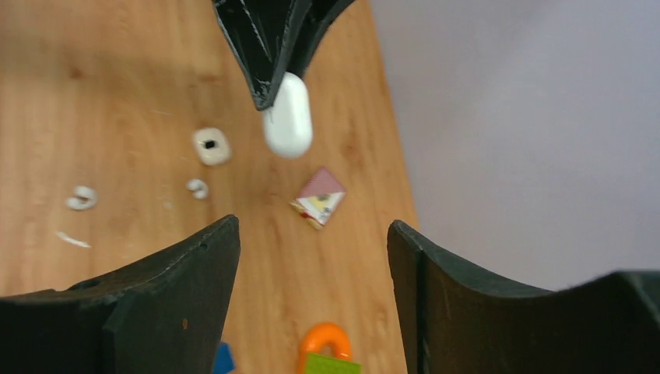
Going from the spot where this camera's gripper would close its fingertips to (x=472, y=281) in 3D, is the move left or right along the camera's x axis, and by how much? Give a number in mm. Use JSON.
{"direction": "right", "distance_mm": 39}

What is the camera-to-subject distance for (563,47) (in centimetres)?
50.3

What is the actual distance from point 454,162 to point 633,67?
28.7 cm

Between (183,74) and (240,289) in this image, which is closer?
(240,289)

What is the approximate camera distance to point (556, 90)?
1.678 feet

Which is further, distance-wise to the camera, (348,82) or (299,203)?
(348,82)

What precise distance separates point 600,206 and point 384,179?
35.1 centimetres

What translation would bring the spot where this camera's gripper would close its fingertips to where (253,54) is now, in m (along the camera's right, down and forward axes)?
(-0.048, -0.115, 0.098)

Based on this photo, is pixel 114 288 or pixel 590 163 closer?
pixel 114 288

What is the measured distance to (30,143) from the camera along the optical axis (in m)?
0.373

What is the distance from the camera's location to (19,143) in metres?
0.367

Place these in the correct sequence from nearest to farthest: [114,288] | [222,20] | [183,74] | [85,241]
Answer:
1. [114,288]
2. [222,20]
3. [85,241]
4. [183,74]

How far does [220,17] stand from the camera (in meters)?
0.239

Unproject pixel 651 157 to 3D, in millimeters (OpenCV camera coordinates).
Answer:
(419, -35, 427)

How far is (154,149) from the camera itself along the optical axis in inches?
17.61

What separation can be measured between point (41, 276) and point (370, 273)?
463 mm

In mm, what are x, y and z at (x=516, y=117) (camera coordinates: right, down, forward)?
(320, -114, 559)

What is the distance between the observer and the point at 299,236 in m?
0.541

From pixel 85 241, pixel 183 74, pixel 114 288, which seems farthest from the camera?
pixel 183 74

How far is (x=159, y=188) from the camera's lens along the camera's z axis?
1.440 feet

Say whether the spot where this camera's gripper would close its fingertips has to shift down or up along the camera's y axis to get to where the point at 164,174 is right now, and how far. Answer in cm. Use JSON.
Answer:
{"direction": "up", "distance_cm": 3.2}

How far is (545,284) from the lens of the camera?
527 mm

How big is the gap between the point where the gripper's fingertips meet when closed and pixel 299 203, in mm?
386

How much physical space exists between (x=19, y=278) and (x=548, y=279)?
2.273ft

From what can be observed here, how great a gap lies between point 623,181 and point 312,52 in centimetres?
46.3

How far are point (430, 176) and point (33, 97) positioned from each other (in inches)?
25.42

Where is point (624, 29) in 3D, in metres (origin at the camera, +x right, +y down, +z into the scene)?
(0.403, -0.210, 0.448)
